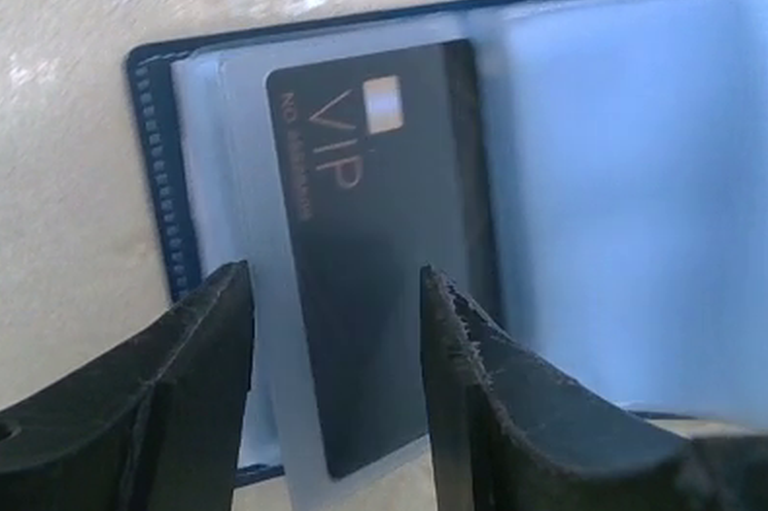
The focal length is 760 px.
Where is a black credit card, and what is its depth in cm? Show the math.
Position in the image: (378, 136)
Edge pixels: (367, 54), (425, 431)
Size in the image = √((425 − 367)² + (431 − 54)²) = 381 px
Actual size ≈ 8.7 cm
Depth = focal length × actual size / size in the image = 760 × 8.7 / 381 = 17.4 cm
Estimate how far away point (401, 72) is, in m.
0.162
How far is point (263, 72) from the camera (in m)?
0.152
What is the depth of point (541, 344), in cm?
17.5
